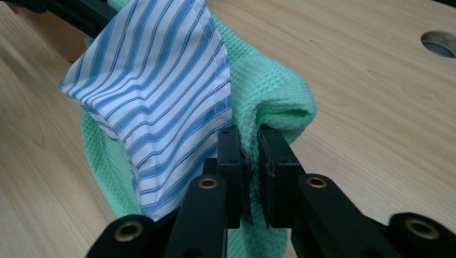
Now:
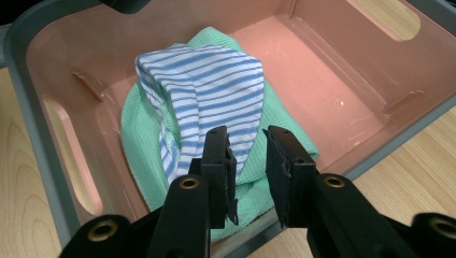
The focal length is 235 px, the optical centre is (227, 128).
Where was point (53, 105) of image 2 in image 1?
out of view
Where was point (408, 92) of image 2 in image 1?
out of view
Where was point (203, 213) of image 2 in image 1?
on the gripper
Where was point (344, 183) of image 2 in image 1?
on the gripper
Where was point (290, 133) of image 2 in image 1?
on the gripper
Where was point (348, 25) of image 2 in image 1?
out of view
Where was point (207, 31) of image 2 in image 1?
out of view
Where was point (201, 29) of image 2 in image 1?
out of view
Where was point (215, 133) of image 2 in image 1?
on the gripper
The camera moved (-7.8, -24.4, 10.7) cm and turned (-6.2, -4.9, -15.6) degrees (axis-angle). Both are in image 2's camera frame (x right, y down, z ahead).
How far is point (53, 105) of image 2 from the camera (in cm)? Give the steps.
Match in image 1: out of view, so can't triangulate
Estimated depth ≈ 15.0 cm
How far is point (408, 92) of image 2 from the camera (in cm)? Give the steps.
Match in image 1: out of view, so can't triangulate
Estimated depth ≈ 20.4 cm
